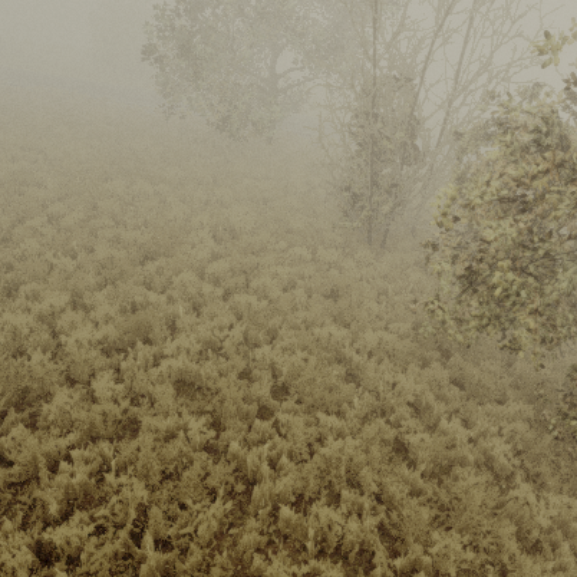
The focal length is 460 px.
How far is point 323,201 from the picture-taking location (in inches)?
642

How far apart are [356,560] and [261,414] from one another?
2409 mm

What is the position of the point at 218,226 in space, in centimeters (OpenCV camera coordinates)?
(-185, -169, 1231)

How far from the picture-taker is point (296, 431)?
6.13 m

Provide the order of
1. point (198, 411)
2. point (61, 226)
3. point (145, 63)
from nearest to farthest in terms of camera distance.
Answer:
point (198, 411) < point (61, 226) < point (145, 63)

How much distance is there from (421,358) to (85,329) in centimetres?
574

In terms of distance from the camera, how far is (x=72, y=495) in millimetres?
5428

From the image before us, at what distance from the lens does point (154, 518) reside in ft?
16.5

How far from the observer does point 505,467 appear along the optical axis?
6.31 metres

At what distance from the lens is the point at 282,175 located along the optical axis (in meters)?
17.4

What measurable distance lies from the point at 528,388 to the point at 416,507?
316 centimetres

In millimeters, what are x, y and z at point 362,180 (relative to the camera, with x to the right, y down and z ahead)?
(1857, -2711, 11324)

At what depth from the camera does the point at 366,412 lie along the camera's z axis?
23.7 feet

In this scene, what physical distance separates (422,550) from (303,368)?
3.01 metres

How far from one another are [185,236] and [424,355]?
21.7ft

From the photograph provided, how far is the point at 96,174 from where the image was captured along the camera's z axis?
1499cm

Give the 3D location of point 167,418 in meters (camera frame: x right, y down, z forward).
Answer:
(-1.64, 1.76, 6.35)

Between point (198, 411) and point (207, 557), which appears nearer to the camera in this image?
point (207, 557)

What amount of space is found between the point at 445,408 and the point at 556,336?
192 centimetres

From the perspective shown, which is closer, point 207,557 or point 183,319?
point 207,557

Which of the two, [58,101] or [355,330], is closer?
[355,330]

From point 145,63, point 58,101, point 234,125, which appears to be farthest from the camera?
point 145,63

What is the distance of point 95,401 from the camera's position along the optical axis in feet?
22.2
